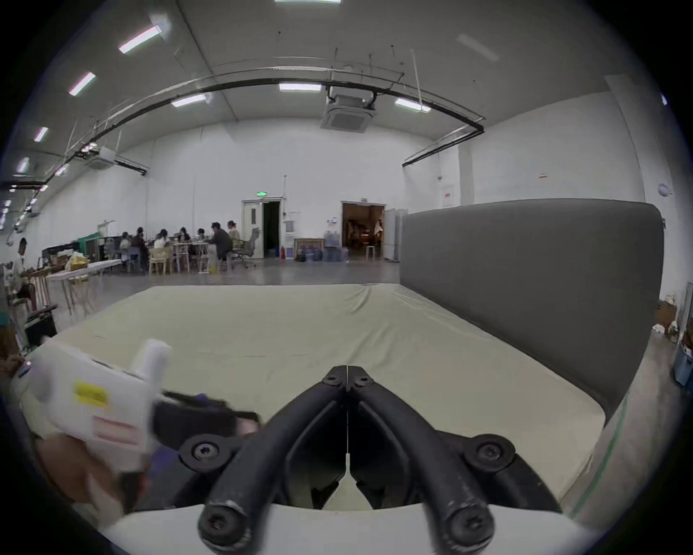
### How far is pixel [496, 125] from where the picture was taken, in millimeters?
Approximately 4538mm.

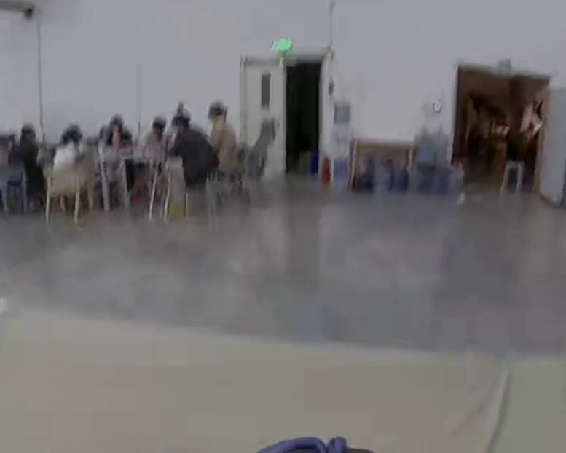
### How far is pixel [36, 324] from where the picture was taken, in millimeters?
Approximately 1357mm.

